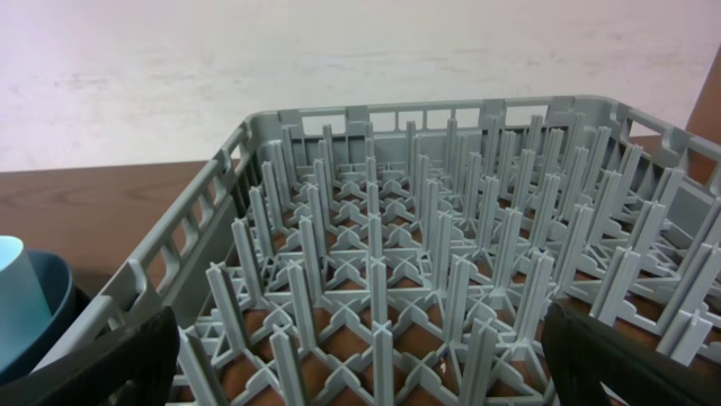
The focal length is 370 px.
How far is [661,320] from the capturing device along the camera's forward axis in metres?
0.279

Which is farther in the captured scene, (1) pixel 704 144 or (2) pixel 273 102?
(2) pixel 273 102

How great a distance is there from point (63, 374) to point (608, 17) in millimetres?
680

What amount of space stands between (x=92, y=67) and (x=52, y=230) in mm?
255

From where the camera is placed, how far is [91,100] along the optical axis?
0.569m

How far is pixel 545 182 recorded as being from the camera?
335 millimetres

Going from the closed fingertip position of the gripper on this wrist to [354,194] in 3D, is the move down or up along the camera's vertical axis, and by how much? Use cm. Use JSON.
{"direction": "up", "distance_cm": 4.4}

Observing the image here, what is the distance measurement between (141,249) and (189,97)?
0.395m

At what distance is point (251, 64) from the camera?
0.546 meters

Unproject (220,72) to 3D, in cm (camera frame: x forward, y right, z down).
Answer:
(55.1, -20.7, -19.5)

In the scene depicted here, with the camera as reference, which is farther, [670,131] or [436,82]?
[436,82]

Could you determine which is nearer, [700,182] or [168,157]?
[700,182]

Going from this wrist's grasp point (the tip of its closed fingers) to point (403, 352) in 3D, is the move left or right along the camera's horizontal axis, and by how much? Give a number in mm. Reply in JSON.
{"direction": "right", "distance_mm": 35}

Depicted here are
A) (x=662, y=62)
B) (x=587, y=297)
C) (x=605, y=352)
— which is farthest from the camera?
(x=662, y=62)

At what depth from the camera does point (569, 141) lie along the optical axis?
468 millimetres

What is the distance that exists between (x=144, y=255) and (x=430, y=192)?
9.16 inches

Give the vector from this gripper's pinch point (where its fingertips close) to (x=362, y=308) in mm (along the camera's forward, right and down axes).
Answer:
(212, 4, 55)

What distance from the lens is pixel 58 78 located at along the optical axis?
0.553 m

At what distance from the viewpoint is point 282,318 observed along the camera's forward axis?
0.292 m

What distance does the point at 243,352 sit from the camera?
27.3 centimetres

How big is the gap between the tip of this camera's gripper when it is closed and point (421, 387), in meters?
0.183

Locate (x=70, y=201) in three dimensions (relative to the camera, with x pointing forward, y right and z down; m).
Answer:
(0.526, -0.417, 0.000)

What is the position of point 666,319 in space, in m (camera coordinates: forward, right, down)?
(0.278, 0.237, 0.091)

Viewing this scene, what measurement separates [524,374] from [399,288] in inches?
4.76

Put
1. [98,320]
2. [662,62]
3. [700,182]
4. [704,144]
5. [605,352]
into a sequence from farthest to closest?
[662,62] > [700,182] > [704,144] > [98,320] > [605,352]

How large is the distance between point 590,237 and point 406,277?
18.9 cm

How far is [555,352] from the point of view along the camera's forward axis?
8.7 cm
